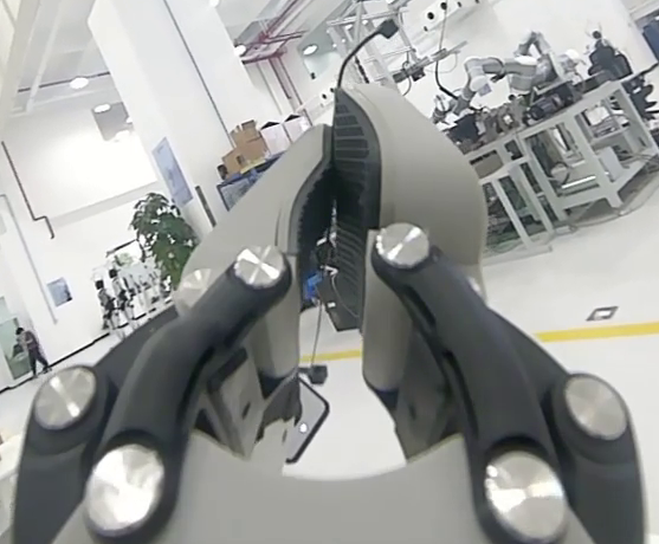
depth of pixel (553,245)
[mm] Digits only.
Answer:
3757
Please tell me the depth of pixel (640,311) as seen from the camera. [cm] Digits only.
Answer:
242.4
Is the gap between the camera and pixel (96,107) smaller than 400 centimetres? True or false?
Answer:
False
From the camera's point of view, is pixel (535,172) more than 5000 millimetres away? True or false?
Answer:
False
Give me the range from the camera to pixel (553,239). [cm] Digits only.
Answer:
388.5
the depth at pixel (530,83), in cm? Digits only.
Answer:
385.7
